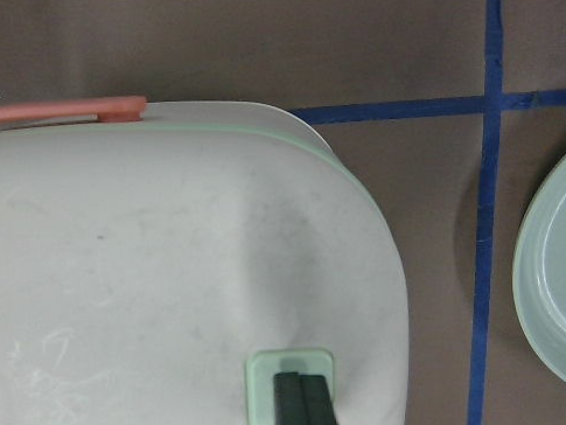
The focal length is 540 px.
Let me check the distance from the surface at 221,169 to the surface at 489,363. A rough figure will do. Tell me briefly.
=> I get 292 mm.
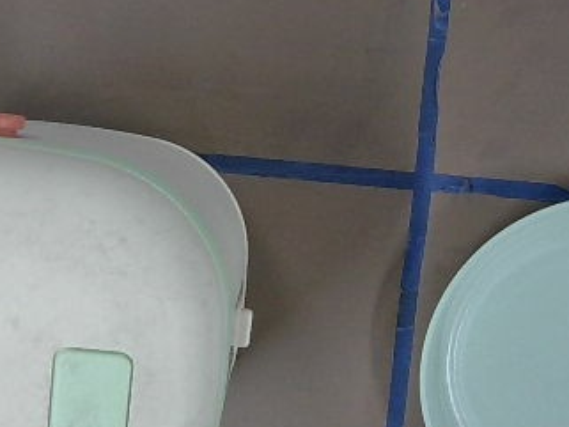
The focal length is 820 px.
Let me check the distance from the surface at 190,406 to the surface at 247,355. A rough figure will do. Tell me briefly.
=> I get 183 mm.
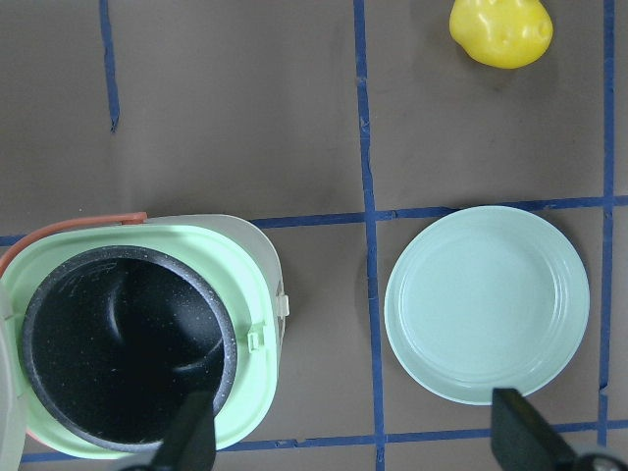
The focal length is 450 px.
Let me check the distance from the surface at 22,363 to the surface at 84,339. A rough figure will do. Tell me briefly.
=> I get 58 mm.
